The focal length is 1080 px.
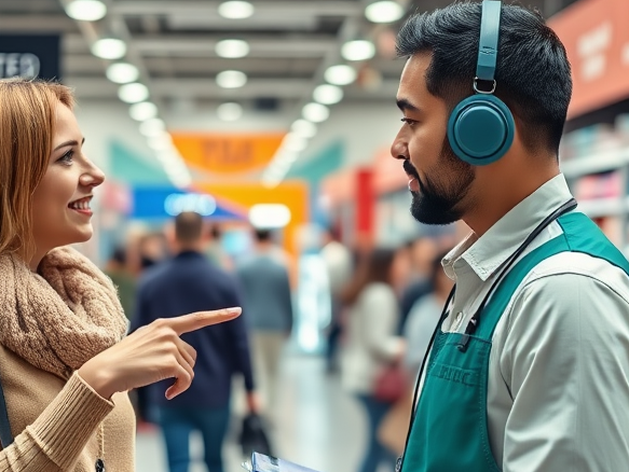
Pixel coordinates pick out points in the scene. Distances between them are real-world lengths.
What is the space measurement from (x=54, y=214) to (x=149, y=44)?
11.4 meters

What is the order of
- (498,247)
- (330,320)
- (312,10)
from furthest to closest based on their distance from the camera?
(330,320), (312,10), (498,247)

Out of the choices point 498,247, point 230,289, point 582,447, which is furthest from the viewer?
point 230,289

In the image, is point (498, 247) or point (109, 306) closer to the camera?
point (498, 247)

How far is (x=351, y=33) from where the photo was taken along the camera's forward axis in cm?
1112

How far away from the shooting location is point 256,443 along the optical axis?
5.77 meters

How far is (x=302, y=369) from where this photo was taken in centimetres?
1821

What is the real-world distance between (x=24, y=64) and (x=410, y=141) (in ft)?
18.5

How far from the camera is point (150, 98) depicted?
15475mm

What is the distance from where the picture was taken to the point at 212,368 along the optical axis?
5.75 meters

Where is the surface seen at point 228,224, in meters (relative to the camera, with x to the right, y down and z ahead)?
(-1.77, -0.23, 22.09)

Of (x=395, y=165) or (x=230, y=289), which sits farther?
(x=395, y=165)

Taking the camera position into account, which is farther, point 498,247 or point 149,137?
point 149,137

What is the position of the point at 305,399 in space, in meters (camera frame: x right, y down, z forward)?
(-0.11, 2.06, 13.43)

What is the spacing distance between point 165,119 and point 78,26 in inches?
353

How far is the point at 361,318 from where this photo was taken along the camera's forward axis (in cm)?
684

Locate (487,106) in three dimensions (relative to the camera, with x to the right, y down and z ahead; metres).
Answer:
(0.25, -0.19, 1.56)

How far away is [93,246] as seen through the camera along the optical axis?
13716 mm

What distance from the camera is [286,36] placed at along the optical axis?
14.3m

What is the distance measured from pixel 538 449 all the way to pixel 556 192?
455 mm

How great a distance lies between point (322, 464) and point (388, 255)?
238 centimetres

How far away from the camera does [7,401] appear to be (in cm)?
172

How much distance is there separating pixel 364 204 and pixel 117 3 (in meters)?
7.48
